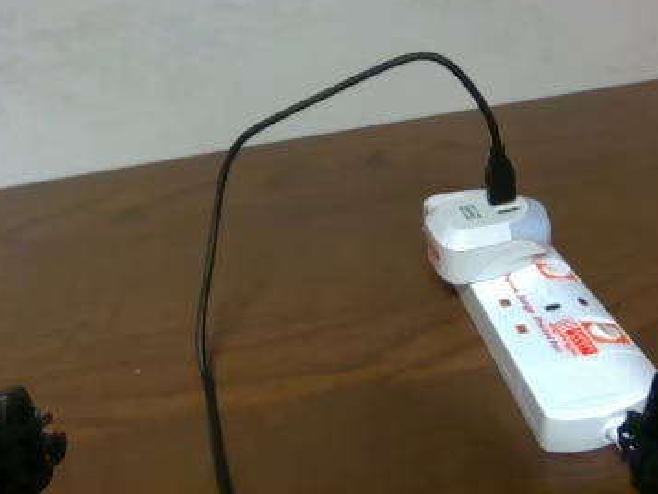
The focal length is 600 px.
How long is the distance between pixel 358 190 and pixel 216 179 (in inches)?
5.56

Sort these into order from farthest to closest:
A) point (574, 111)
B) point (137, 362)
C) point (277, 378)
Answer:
point (574, 111), point (137, 362), point (277, 378)

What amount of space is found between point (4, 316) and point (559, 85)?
552mm

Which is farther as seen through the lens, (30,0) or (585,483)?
(30,0)

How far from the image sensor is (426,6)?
559mm

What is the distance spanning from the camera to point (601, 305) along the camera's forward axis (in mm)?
351

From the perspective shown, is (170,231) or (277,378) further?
(170,231)

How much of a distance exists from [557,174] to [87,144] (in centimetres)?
44.1

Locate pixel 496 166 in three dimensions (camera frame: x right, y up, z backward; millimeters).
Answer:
(97, 47, -346)

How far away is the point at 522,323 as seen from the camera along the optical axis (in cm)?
31.4

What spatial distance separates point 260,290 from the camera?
1.338 feet

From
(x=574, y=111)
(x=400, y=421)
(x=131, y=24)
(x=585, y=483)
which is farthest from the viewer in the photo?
(x=574, y=111)

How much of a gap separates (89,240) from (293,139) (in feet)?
0.74

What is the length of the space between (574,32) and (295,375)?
1.516ft

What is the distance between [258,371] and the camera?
1.131 feet

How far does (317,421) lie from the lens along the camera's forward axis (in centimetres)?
31.0

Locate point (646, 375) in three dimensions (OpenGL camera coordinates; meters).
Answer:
(0.146, -0.059, -0.278)

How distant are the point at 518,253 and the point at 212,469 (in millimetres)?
199

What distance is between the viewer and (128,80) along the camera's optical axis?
1.841 feet

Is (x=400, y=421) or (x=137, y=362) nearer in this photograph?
(x=400, y=421)

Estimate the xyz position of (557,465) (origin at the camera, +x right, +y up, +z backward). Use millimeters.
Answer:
(101, -97, -269)

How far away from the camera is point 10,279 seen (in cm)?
46.3

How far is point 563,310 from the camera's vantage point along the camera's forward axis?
31.6 centimetres
